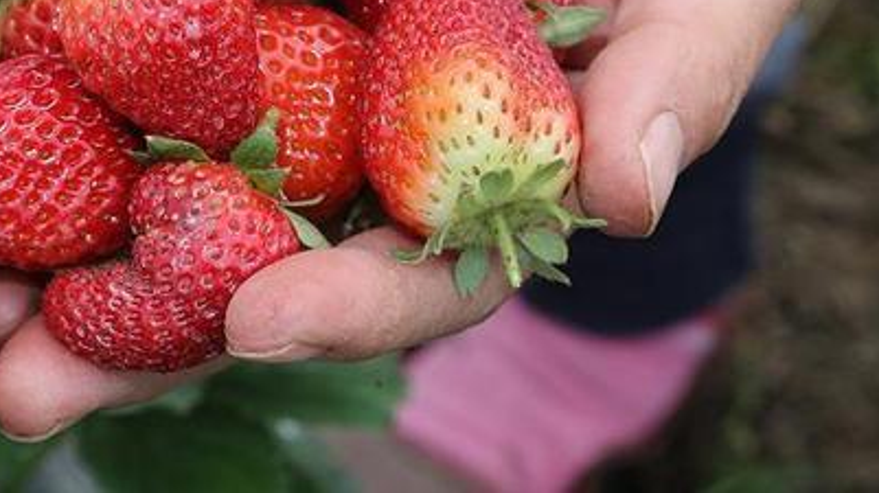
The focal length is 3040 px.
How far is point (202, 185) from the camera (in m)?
0.413
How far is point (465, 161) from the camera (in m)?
0.403
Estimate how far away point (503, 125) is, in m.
0.403
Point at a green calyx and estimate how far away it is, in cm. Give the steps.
Pixel: (507, 231)
Edge pixels: (400, 259), (601, 220)
Size in the image = sqrt((601 - 400)**2 + (259 - 220)**2) = 205 px
True size ~ 2.7 cm
Depth = focal length * true size / size in the image = 3040 * 2.7 / 205 = 40.0 cm
